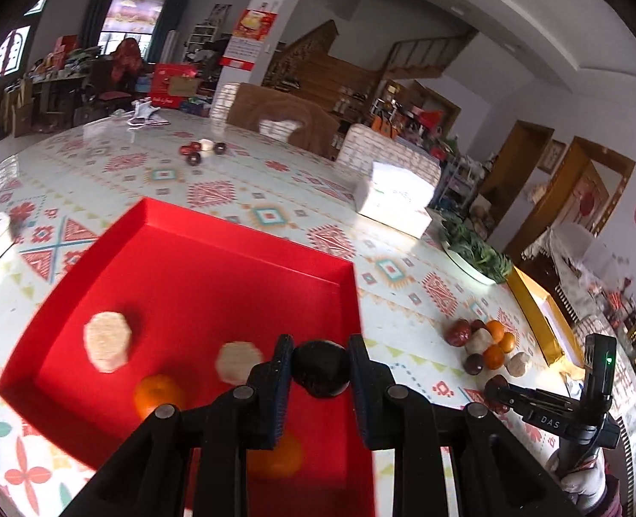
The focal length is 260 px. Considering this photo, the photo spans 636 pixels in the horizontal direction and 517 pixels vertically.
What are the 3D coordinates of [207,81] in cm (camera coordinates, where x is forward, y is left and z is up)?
(209.1, 113.9, 185.1)

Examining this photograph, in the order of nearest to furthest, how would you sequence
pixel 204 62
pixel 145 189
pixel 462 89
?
pixel 145 189, pixel 204 62, pixel 462 89

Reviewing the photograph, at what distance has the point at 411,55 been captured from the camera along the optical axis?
11.388ft

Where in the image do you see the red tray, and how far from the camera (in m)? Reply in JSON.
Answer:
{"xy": [244, 241], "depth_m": 0.258}

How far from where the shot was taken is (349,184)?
601mm

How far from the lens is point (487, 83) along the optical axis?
3116mm

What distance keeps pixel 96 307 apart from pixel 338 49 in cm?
520.8

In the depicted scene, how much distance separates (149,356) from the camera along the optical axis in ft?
0.484

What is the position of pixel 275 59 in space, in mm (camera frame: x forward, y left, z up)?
(2535, 528, 2461)

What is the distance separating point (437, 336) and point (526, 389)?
14.1 centimetres

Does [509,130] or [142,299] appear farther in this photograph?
[509,130]

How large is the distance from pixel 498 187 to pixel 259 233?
413.7 centimetres

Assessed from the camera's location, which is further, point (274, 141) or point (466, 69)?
point (466, 69)

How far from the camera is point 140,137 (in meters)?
0.429

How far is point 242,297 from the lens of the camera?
22.5 cm

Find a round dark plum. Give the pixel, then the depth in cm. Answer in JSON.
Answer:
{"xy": [321, 368], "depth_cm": 10.2}

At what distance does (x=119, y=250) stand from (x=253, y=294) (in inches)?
5.63

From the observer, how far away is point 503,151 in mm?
3023

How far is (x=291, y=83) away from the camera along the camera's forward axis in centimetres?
314.9
